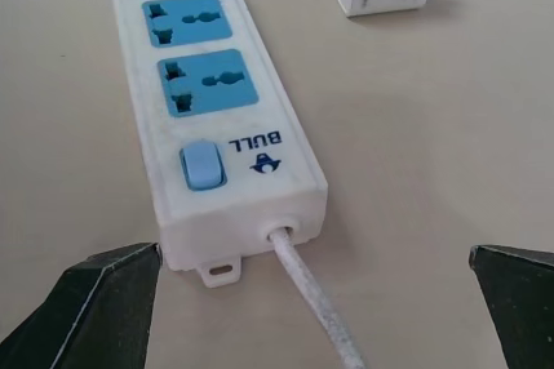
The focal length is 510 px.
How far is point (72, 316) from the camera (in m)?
0.07
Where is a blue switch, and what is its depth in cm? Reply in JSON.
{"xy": [204, 174], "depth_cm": 14.6}
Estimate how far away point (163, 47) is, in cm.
18.5
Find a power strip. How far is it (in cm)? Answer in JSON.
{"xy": [234, 172], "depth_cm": 15.0}
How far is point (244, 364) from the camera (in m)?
0.15
